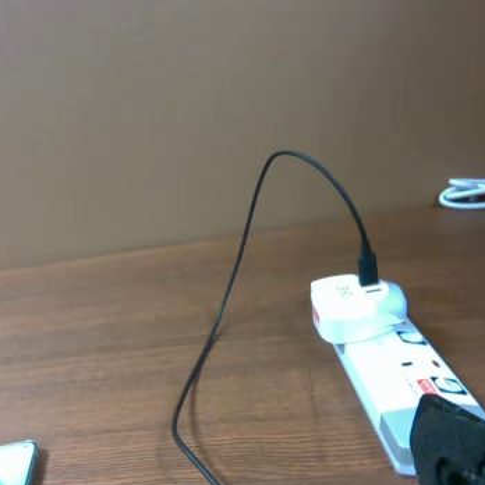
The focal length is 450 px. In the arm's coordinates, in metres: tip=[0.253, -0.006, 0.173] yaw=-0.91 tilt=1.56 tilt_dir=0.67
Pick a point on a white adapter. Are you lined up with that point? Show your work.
White adapter: at (356, 307)
Spot straight below the gripper: below the picture
Offset right in the picture: about 0.101 m
Offset up in the picture: about 0.221 m
Picture right, in the arm's axes = (cos(yaw), sin(yaw)) = (cos(-0.91), sin(-0.91)) = (0.614, -0.790)
Picture up, in the arm's axes = (-sin(yaw), cos(yaw)) = (0.790, 0.614)
Move = offset right * picture right + offset up * picture up = 0.101 * (0.614, -0.790) + 0.221 * (0.790, 0.614) = (0.237, 0.056) m
Goal = tip + move = (0.253, -0.006) + (0.237, 0.056) = (0.490, 0.050) m
Length of the move = sqrt(0.237^2 + 0.056^2) = 0.244 m
Lined up (within 0.02 m)? 0.244 >= 0.02, so no
